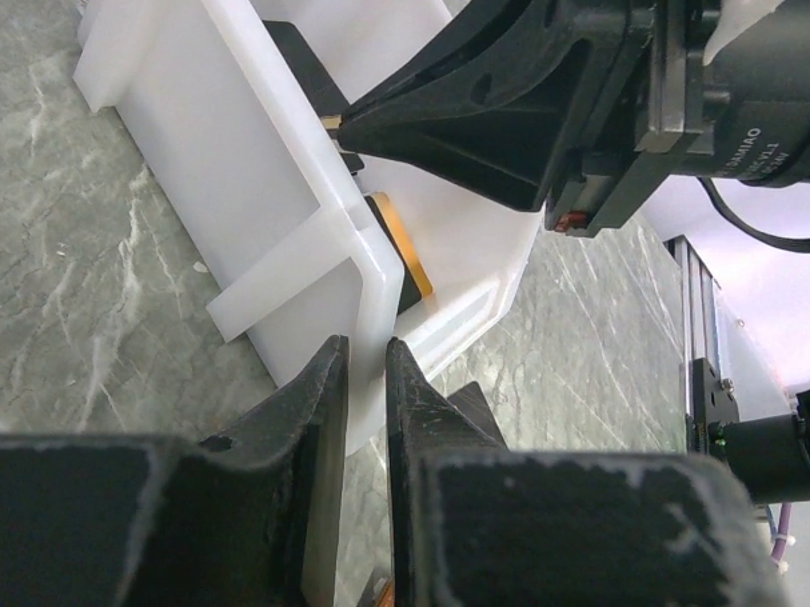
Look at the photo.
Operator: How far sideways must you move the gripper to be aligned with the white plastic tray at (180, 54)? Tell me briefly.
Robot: For the white plastic tray at (180, 54): 6.4 centimetres left.
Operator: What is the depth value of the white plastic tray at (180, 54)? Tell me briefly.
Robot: Somewhere near 15.3 centimetres.
